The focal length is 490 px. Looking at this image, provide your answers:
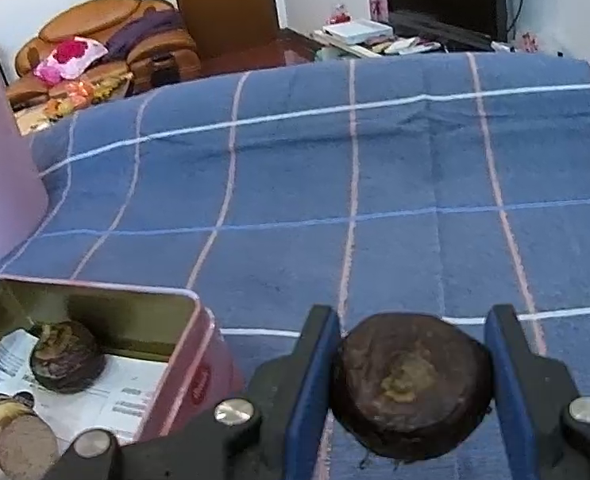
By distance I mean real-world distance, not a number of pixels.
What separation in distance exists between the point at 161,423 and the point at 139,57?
319.4 cm

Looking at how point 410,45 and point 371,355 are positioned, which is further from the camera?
point 410,45

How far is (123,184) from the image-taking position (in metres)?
0.38

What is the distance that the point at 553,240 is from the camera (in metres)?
0.23

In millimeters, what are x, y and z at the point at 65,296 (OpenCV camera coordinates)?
(-116, 29, 222)

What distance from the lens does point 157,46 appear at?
295.2cm

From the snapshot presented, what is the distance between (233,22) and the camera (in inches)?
156.33

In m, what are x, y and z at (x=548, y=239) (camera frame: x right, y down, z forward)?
(0.135, 0.001, 0.235)

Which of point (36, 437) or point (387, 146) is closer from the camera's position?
point (36, 437)

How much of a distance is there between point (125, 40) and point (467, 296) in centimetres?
341.0

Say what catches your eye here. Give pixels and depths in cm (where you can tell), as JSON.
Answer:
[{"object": "blue checked cloth", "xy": [504, 193], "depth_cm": 27.5}, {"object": "dark round water chestnut", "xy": [412, 396]}, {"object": "open pink tin", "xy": [187, 368], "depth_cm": 16.7}]

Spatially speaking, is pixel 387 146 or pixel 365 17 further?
pixel 365 17

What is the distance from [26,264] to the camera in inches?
13.07

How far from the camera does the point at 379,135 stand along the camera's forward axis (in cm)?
31.5

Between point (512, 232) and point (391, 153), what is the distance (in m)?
0.10

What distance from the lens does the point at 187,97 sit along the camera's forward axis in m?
0.38

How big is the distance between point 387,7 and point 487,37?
782mm

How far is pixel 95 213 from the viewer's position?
1.203 ft
